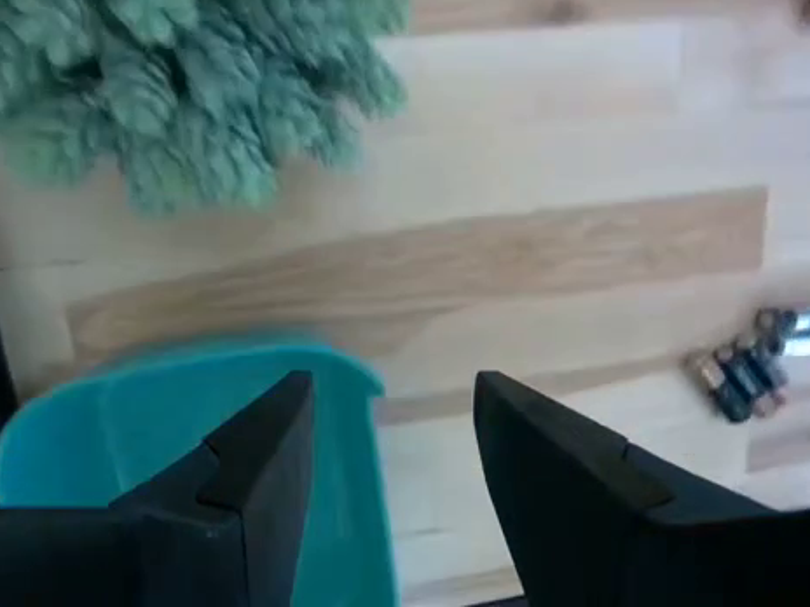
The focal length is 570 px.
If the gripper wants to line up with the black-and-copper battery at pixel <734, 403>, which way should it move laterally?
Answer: right
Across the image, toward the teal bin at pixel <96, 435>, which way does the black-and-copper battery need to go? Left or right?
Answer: left
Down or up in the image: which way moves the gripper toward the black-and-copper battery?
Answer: down
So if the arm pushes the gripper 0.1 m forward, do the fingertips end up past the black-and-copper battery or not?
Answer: no
